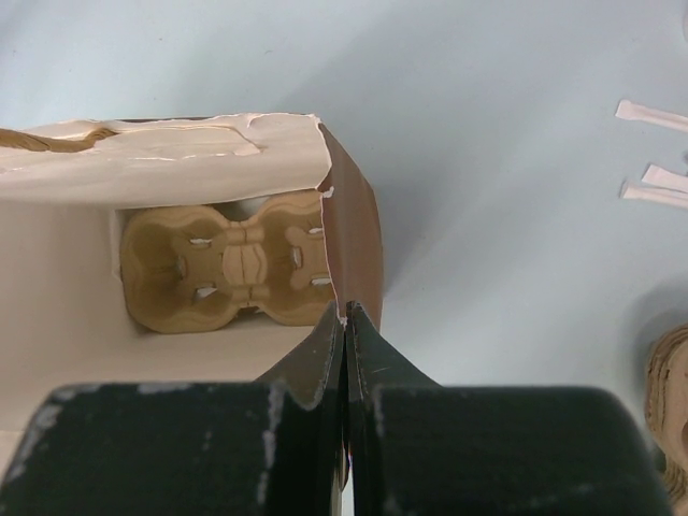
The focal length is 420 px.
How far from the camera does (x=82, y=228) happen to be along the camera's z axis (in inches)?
12.12

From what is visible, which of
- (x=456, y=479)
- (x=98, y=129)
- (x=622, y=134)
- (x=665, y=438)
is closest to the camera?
(x=456, y=479)

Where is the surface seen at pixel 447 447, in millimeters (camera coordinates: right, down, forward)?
(7, 14, 31)

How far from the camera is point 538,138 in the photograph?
0.35 m

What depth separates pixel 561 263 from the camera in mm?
351

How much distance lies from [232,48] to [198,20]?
0.04 m

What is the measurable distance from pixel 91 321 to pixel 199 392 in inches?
13.10

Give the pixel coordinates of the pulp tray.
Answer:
(231,269)

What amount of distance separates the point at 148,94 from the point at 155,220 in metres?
0.14

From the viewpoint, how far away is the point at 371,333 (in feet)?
0.36

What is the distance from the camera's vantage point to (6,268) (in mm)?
246

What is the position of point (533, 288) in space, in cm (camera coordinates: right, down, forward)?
(15.6, 2.3, 35.5)

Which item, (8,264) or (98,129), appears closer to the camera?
(98,129)

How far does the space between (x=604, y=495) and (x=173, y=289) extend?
1.240 feet

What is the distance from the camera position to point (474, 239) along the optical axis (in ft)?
1.18

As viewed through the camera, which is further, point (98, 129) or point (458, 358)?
point (458, 358)

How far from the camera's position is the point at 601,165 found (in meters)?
0.34

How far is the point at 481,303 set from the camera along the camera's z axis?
1.186 ft

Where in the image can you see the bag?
(360,248)
